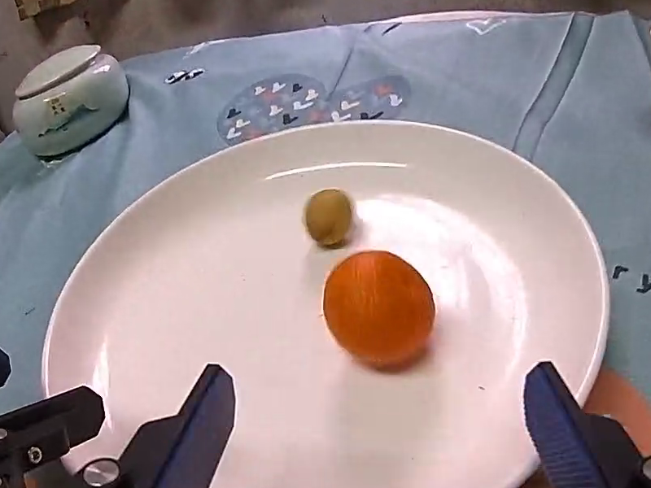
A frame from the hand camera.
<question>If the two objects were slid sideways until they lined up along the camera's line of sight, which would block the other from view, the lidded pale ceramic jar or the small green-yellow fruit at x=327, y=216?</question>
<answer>the small green-yellow fruit</answer>
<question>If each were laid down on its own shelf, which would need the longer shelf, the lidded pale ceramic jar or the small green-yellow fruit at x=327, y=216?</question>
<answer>the lidded pale ceramic jar</answer>
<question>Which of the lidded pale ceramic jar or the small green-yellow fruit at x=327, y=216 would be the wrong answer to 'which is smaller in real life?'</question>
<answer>the lidded pale ceramic jar</answer>
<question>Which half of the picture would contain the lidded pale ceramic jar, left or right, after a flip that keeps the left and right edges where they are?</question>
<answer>left</answer>
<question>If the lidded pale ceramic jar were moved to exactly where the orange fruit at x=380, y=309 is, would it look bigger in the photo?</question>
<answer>yes</answer>
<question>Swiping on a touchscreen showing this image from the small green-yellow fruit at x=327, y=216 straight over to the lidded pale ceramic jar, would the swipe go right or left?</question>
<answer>left</answer>
